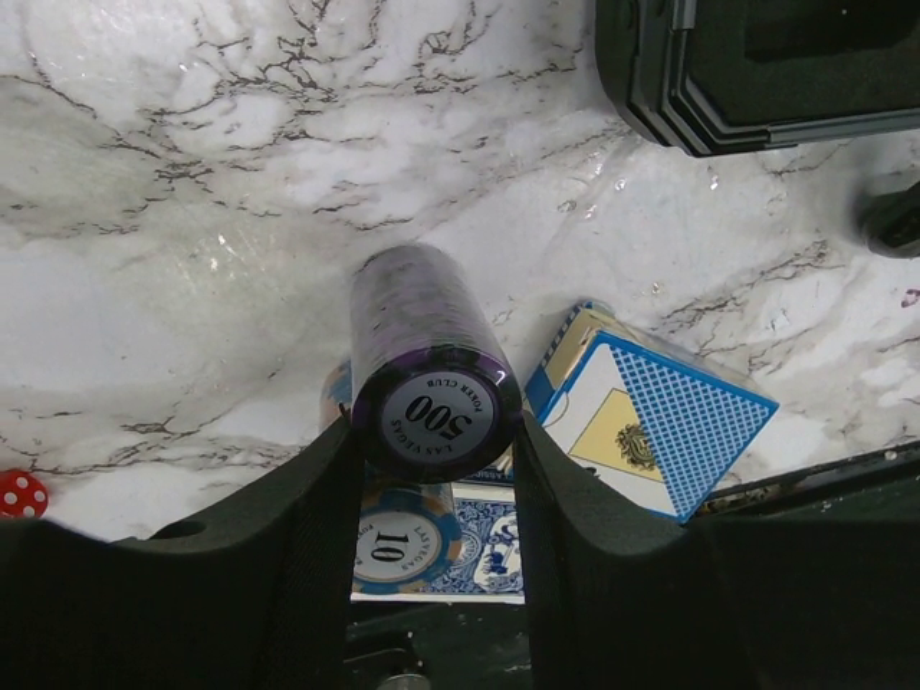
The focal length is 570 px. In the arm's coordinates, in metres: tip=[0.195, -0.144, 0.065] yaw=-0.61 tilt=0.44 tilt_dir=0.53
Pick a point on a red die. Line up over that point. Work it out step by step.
Red die: pixel (23, 495)
Where the gripper would land: (439, 423)
Offset right in the image ≈ -0.141 m
Offset up in the image ≈ -0.048 m
Image right, in the arm's axes = (cos(yaw), sin(yaw)) = (cos(-0.61), sin(-0.61)) = (0.820, -0.573)
Image up, in the arm's axes = (-sin(yaw), cos(yaw)) = (0.573, 0.820)
Move = offset right · image right + offset up · image up = -0.141 · (0.820, -0.573) + (-0.048) · (0.573, 0.820) = (-0.143, 0.041) m
Goal = tip + move = (0.195, -0.144) + (-0.143, 0.041) = (0.052, -0.103) m
Length of the move = √((-0.143)² + 0.041²) = 0.149 m
Lined up to begin with (within 0.02 m)? 0.149 ≥ 0.02, so no
